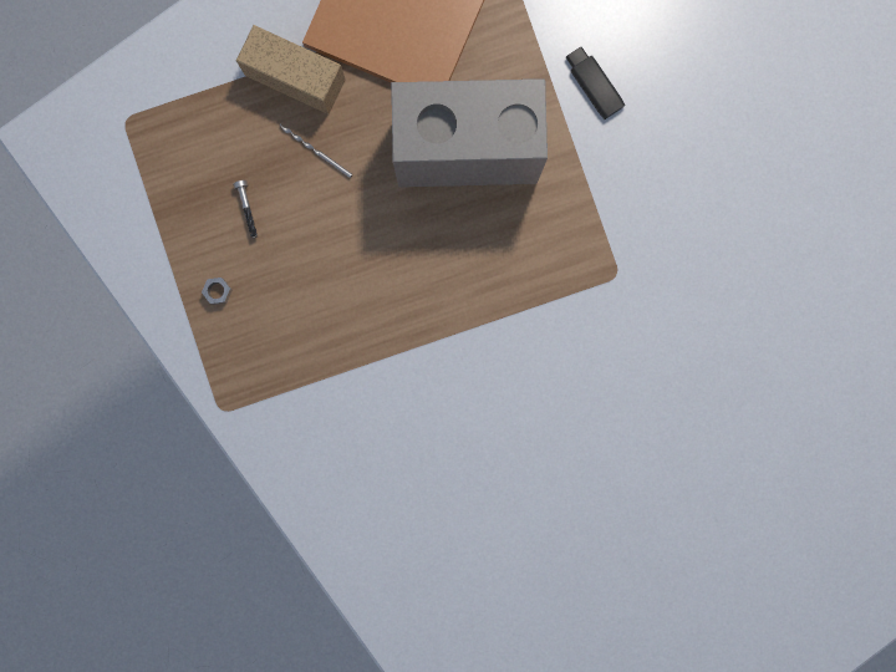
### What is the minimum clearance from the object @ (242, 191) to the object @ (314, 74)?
2.5 in

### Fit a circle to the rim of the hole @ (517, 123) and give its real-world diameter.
0.9 in

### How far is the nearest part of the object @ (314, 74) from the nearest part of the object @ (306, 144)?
0.7 in

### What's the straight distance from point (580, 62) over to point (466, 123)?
4.7 in

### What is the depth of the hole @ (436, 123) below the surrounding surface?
0.4 in

